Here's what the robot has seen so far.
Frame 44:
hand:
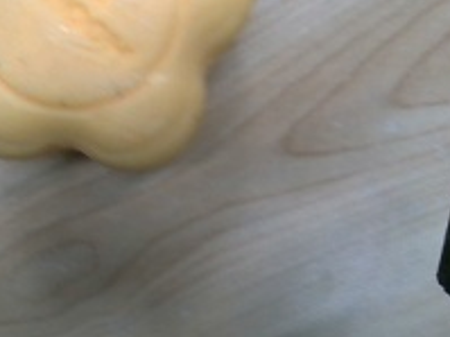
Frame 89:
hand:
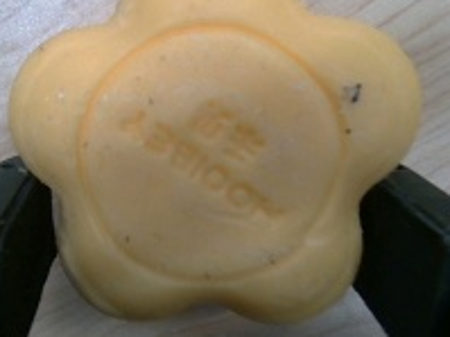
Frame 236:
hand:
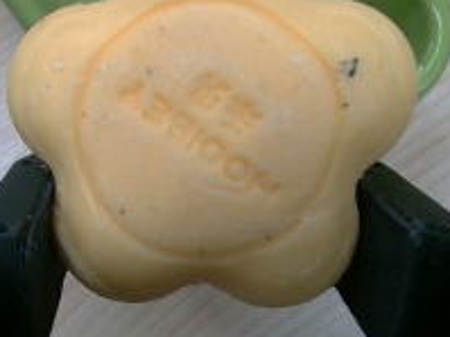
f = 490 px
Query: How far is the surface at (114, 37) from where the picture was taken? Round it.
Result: 7 cm
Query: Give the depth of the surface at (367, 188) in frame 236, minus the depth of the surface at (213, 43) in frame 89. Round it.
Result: 2 cm
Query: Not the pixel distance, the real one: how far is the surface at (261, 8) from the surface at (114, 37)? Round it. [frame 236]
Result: 2 cm
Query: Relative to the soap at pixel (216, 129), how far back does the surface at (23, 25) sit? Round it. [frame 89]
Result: 3 cm
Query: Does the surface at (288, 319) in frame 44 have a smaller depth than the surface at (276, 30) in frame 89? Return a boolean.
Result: False
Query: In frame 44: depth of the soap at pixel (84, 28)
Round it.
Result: 8 cm
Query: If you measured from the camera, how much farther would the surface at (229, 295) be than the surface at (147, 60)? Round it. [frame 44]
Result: 4 cm
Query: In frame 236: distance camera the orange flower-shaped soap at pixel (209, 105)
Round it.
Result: 7 cm
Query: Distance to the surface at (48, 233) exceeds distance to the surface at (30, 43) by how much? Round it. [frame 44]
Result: 4 cm
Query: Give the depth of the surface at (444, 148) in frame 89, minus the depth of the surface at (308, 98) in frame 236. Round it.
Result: 4 cm
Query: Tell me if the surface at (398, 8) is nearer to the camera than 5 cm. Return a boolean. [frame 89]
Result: False
